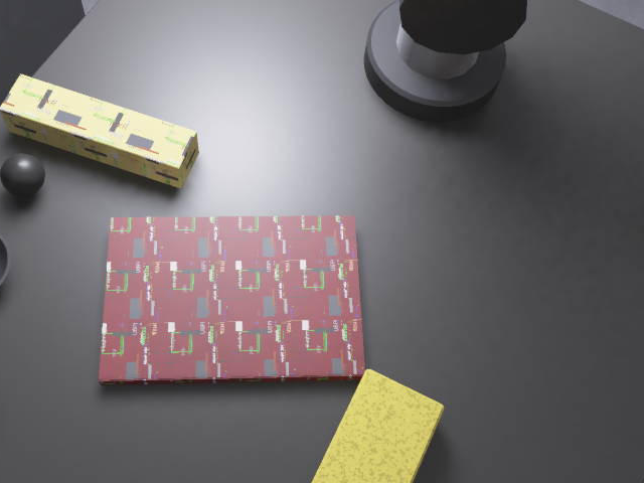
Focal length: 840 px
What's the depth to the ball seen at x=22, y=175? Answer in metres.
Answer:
0.760
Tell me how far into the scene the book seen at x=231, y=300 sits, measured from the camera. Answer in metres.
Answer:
0.748
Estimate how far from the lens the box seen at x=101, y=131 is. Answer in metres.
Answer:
0.783
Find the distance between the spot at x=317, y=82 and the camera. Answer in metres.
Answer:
0.873
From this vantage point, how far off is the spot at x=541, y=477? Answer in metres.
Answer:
0.713
